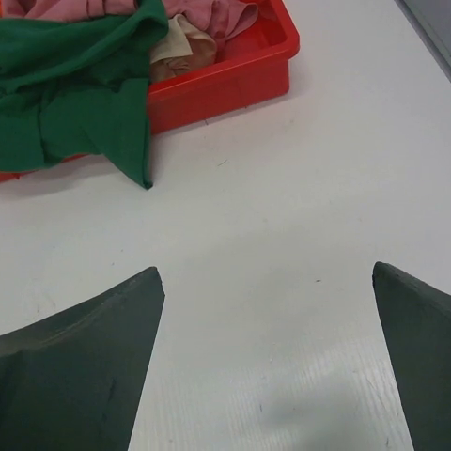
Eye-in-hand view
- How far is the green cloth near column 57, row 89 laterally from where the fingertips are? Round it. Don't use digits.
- Left: eight inches.
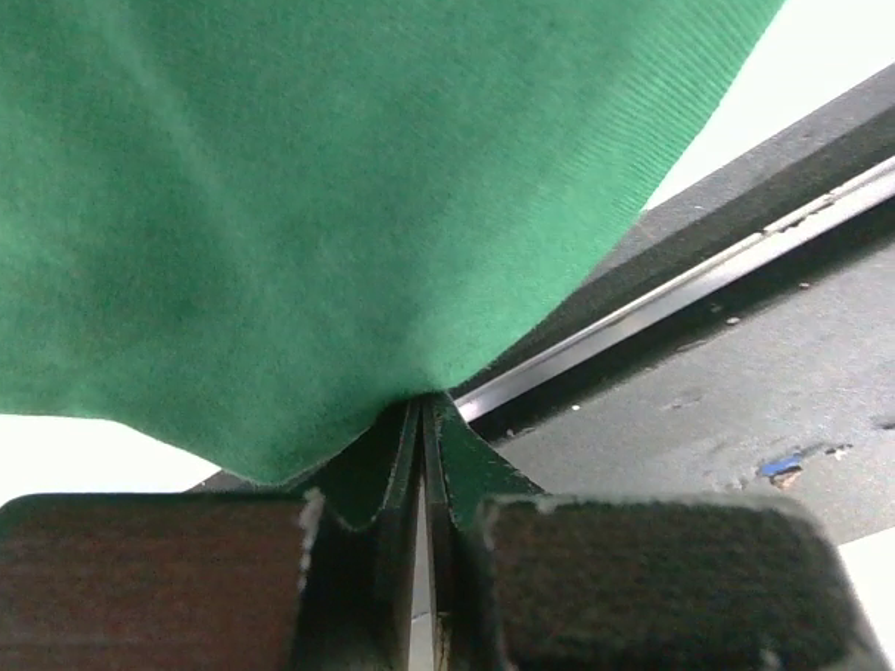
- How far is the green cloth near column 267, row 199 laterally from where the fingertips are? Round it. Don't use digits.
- Left: one inch.
